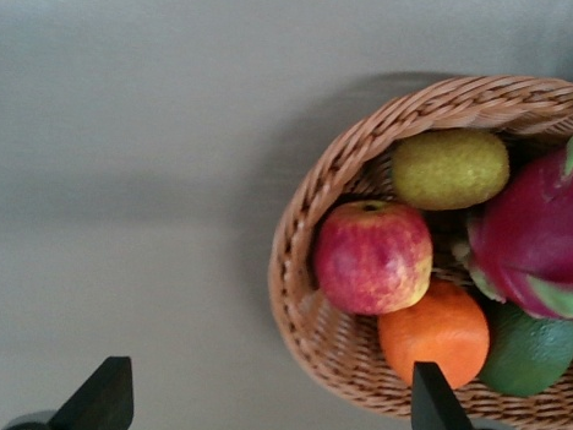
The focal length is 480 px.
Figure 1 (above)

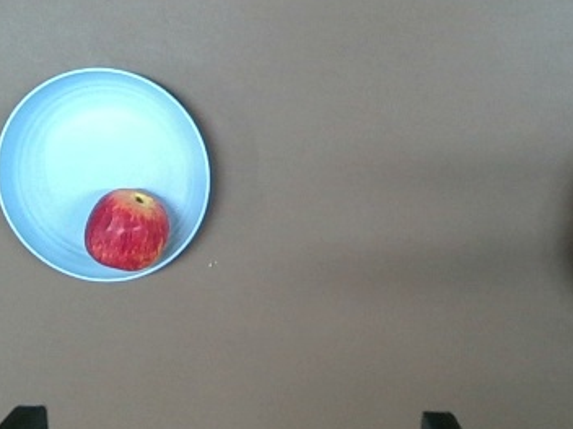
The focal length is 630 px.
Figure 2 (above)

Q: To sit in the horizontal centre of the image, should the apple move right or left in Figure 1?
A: Left.
